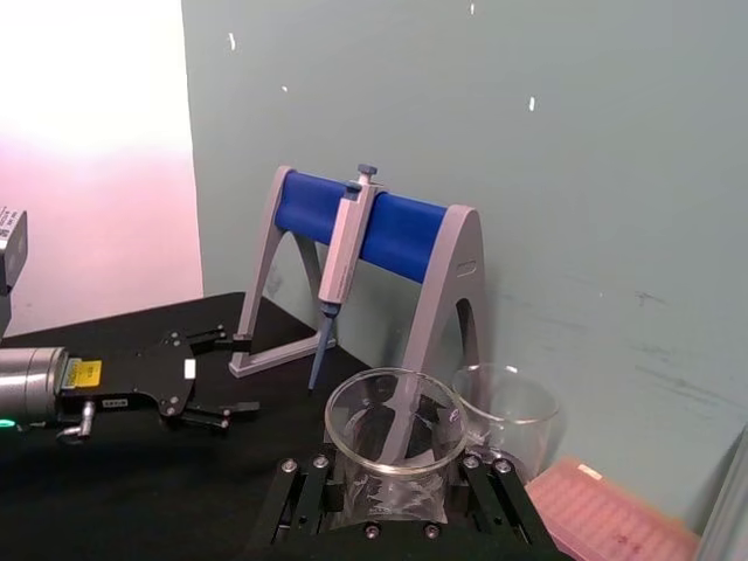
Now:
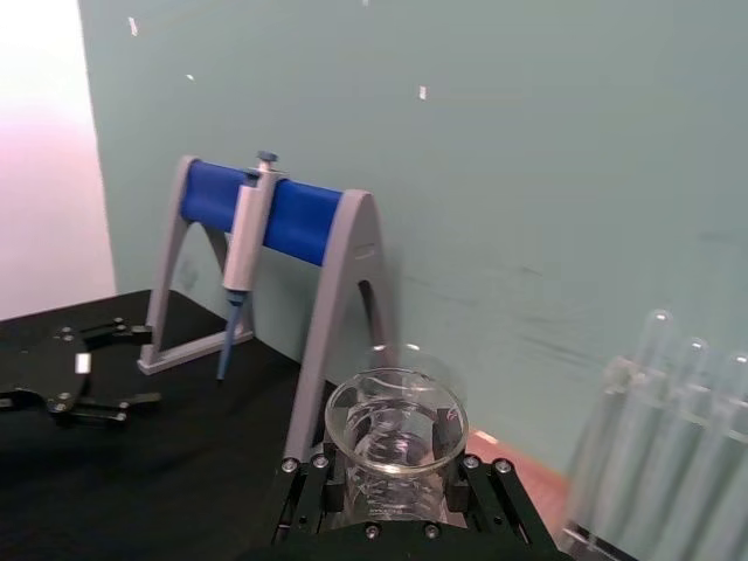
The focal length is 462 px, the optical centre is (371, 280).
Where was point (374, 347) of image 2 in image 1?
[469, 367]
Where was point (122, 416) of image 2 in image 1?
[225, 423]
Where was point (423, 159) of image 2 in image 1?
[530, 173]
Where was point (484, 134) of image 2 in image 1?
[602, 148]
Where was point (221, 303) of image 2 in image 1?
[306, 310]
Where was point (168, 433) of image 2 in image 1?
[259, 438]
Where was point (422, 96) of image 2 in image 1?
[531, 107]
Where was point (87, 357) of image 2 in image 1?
[193, 362]
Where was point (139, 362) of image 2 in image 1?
[230, 365]
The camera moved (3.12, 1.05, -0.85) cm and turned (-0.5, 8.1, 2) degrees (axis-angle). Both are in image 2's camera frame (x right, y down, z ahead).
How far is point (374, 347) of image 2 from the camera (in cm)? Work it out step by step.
In image 1: (469, 367)
Lens distortion: small
Without the rotation = (469, 367) rotated by (0.5, -8.1, -2) degrees = (405, 359)
Disparity in x = 405 - 374 = 31 px
Pixels from centre = 405 - 371 = 34 px
Depth = (focal length * move right - pixels from centre * move ahead) / disparity = (462 * 3.12 - 34 * (-0.85)) / 31 = (1441.44 - (-28.9)) / 31 = 1470.34 / 31 = 47.4 cm
